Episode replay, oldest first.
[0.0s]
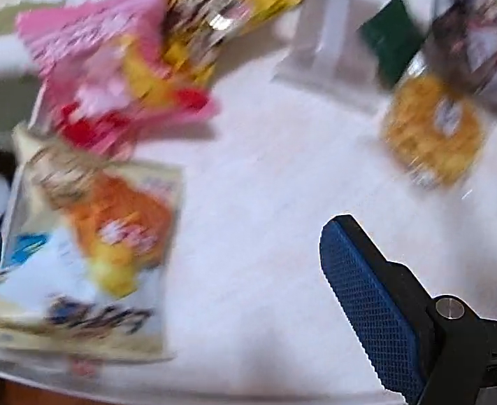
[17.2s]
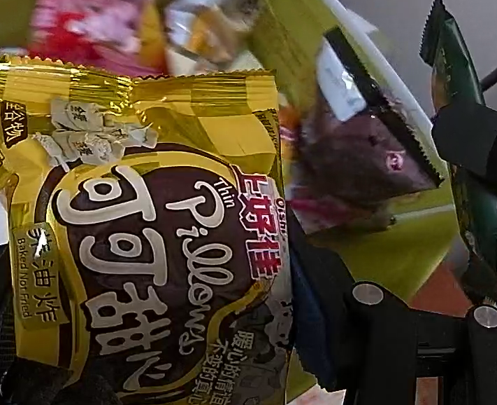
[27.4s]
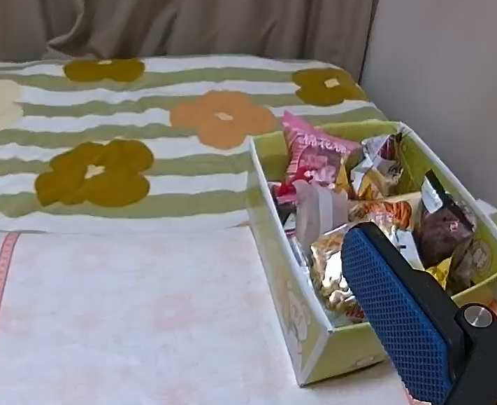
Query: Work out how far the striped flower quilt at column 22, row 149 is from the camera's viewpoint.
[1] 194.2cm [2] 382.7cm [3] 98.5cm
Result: [3] 98.5cm
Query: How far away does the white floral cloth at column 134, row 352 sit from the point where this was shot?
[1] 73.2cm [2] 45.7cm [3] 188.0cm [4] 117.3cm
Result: [2] 45.7cm
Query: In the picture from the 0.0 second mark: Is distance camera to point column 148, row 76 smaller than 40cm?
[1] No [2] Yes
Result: [2] Yes
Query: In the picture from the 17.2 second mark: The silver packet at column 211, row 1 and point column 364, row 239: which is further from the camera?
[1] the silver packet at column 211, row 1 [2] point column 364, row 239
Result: [2] point column 364, row 239
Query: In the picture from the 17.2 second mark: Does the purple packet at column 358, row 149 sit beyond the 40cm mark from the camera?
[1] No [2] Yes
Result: [1] No
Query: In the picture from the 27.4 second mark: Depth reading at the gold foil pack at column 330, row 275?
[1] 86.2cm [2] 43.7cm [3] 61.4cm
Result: [2] 43.7cm
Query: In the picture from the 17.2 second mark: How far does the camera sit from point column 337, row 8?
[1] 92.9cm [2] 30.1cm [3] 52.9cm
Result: [2] 30.1cm
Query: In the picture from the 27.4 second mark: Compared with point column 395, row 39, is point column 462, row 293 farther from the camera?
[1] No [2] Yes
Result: [1] No
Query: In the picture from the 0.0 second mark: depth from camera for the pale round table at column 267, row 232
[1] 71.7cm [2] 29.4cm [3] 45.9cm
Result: [2] 29.4cm
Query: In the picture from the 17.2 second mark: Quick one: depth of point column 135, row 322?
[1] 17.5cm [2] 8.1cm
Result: [2] 8.1cm
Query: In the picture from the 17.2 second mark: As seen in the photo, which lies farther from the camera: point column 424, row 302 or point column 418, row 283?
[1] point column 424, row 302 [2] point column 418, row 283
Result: [1] point column 424, row 302
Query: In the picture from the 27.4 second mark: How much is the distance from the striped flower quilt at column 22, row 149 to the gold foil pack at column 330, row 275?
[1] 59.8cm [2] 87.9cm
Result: [2] 87.9cm
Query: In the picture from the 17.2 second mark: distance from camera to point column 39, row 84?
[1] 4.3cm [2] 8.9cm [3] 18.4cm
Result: [2] 8.9cm
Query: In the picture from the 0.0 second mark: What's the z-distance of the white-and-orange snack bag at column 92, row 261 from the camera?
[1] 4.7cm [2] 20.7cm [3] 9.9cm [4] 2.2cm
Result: [2] 20.7cm
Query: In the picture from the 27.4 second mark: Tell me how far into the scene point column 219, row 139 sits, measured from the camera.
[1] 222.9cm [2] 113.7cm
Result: [2] 113.7cm
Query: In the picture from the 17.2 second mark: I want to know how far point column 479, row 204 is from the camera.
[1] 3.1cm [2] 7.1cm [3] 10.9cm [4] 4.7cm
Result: [3] 10.9cm
